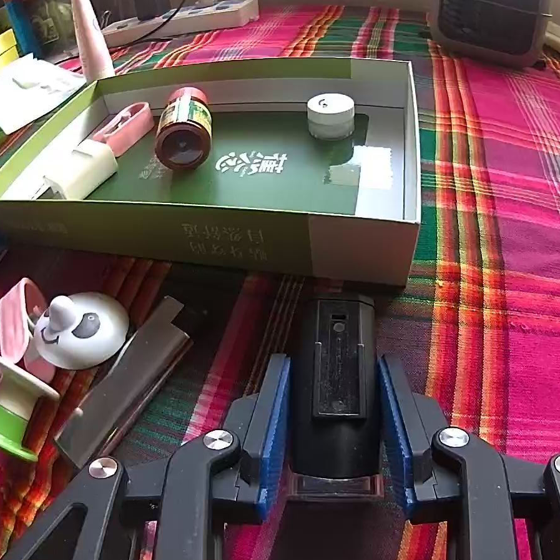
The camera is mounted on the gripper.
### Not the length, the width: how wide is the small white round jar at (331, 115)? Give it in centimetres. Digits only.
2.6

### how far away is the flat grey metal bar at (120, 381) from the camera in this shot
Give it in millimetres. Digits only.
116

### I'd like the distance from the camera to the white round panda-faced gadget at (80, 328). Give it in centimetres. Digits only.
11.7

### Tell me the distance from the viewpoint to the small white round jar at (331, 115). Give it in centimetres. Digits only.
19.9

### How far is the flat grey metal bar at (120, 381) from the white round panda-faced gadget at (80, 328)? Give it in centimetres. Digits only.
2.5

